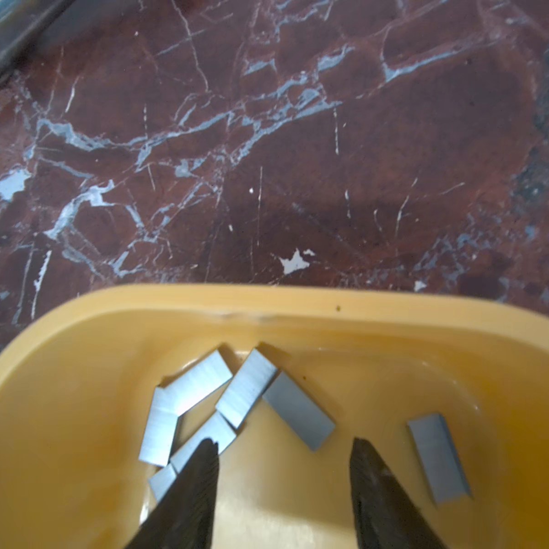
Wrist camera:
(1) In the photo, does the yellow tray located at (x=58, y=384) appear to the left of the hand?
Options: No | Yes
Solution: Yes
